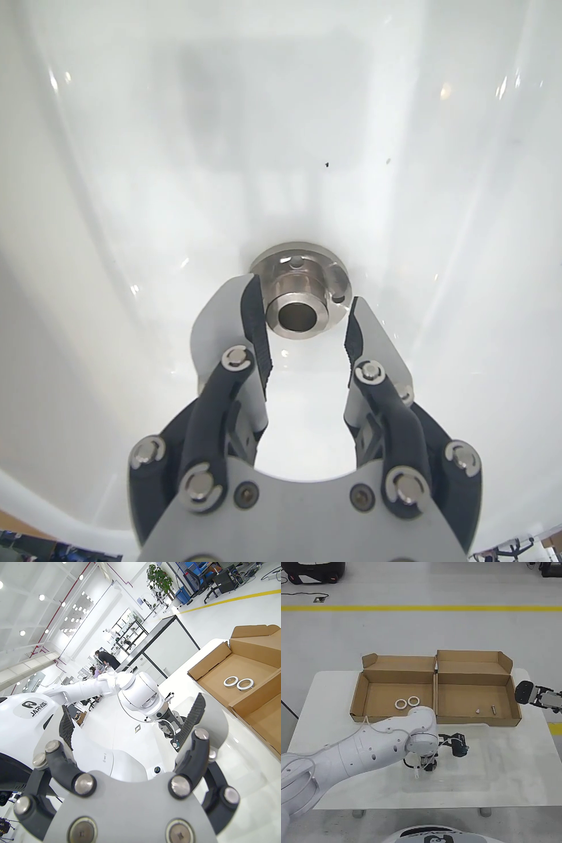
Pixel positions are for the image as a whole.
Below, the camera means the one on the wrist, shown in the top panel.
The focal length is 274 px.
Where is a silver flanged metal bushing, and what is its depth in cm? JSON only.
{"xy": [298, 290], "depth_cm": 12.3}
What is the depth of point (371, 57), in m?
0.090
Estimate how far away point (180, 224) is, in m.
0.126
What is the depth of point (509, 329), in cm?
17.1
